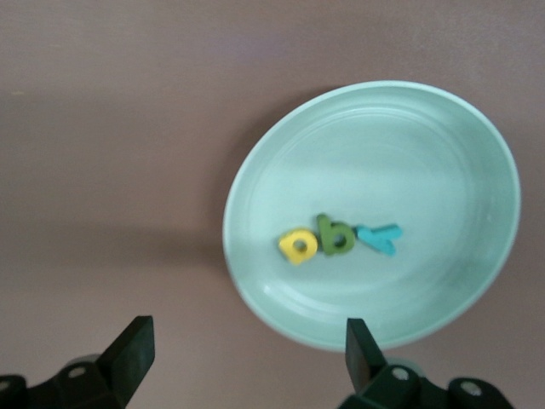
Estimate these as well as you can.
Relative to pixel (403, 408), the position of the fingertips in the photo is higher.
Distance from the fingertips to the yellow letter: 9.2cm.
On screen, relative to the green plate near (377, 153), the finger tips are lower.
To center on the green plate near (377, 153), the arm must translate right.
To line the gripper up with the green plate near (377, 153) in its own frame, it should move 8.1cm right and 8.8cm up.
